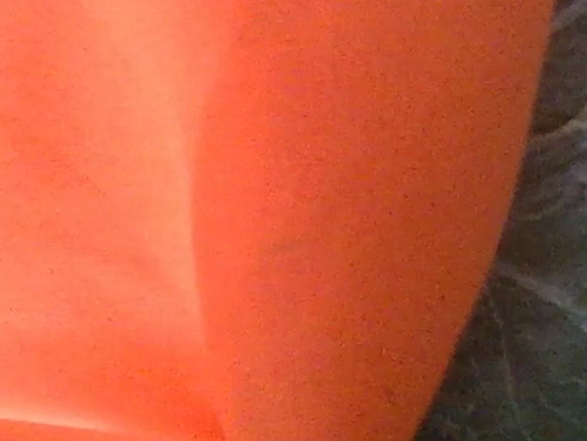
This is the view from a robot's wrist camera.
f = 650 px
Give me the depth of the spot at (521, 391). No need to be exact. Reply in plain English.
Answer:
Measured from the camera, the spot at (521, 391) is 80 millimetres away.
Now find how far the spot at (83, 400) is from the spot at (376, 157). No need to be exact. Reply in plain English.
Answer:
The spot at (376, 157) and the spot at (83, 400) are 64 millimetres apart.
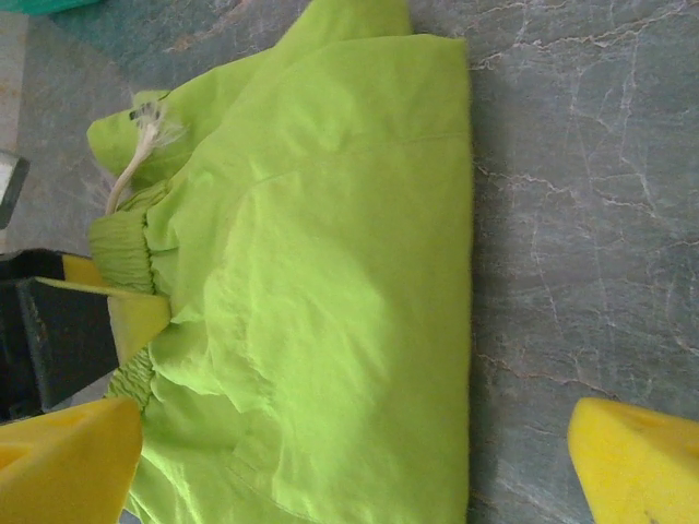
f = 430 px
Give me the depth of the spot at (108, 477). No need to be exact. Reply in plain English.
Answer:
Measured from the camera, the spot at (108, 477) is 83 millimetres away.
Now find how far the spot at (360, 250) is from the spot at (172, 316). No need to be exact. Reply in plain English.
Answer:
The spot at (172, 316) and the spot at (360, 250) are 151 millimetres apart.
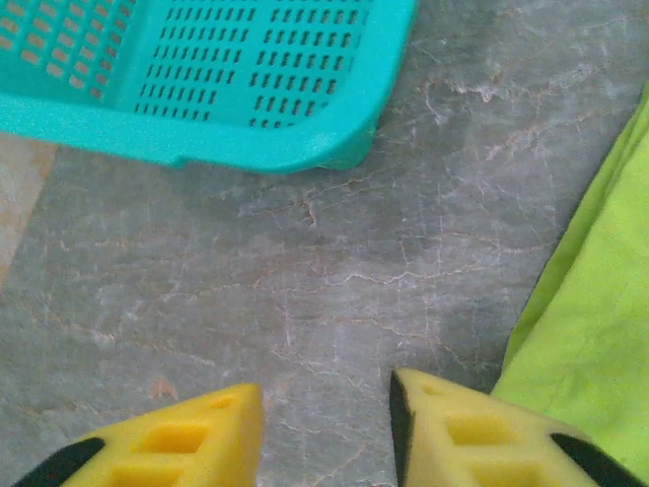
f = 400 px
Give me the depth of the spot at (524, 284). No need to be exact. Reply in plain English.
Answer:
Measured from the camera, the spot at (524, 284) is 183 millimetres away.
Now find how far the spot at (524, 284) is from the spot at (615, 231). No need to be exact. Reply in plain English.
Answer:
The spot at (615, 231) and the spot at (524, 284) are 42 millimetres apart.
